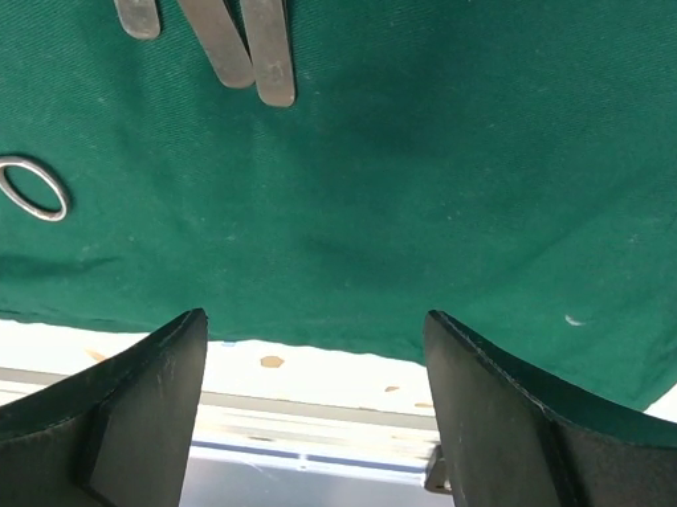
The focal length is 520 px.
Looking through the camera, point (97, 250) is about 199mm away.
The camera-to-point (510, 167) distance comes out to 150mm.
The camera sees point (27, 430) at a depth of 63mm.
